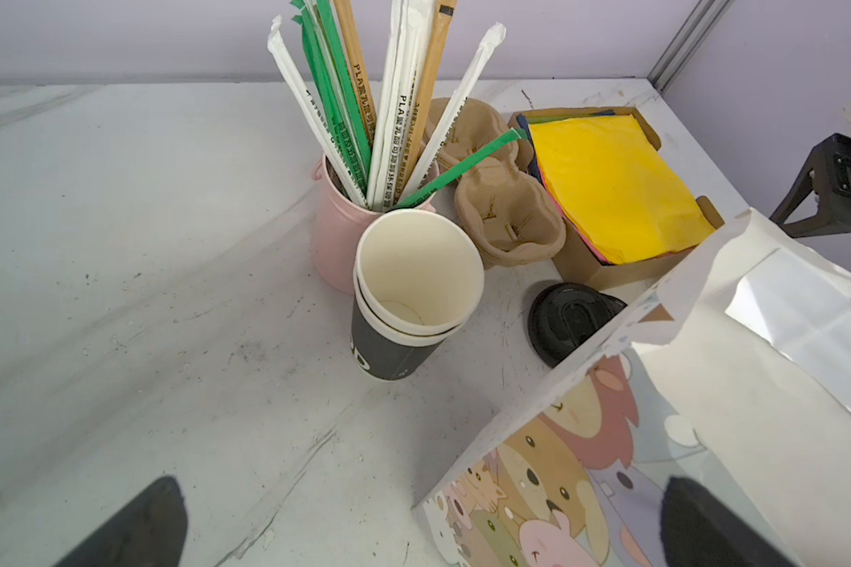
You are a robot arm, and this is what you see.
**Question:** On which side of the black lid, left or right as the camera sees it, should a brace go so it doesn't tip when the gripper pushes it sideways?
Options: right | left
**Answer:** right

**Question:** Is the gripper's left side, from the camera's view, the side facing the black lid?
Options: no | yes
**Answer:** no

